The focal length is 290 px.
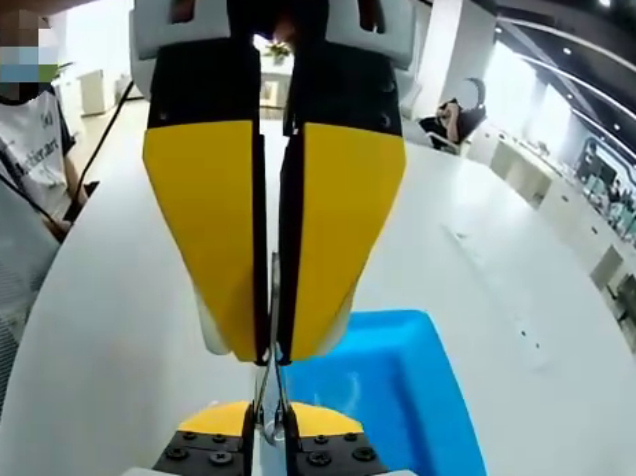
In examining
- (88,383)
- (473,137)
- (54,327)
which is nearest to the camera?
(88,383)

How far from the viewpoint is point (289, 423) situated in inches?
3.23

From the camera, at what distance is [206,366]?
0.656 ft

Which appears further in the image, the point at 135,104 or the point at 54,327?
the point at 135,104

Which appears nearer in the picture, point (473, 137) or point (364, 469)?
point (364, 469)

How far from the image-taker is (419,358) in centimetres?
22.1

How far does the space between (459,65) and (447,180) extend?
11.547 feet

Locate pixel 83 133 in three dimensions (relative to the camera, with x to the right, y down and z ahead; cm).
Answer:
(-241.6, -123.8, 221.3)

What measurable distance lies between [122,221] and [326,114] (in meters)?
0.36

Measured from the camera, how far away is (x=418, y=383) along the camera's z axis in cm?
21.5

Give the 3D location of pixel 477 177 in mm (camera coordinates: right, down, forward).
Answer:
(505, -200, 806)

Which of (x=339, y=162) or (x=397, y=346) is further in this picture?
(x=397, y=346)

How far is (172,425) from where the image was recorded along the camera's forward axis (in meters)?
0.15

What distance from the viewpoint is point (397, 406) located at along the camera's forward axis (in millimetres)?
207

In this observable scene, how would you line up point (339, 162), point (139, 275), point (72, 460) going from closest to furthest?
point (339, 162)
point (72, 460)
point (139, 275)

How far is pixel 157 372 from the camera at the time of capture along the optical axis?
0.18m

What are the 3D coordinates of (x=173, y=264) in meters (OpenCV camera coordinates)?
(-0.150, 0.025, 0.276)

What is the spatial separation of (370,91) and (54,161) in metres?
0.89

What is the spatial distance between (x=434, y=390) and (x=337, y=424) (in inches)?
6.14

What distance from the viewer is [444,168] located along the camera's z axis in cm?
76.2

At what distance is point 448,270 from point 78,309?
0.45m

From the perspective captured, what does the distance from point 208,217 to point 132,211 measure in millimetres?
359

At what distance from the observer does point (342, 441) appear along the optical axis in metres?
0.07
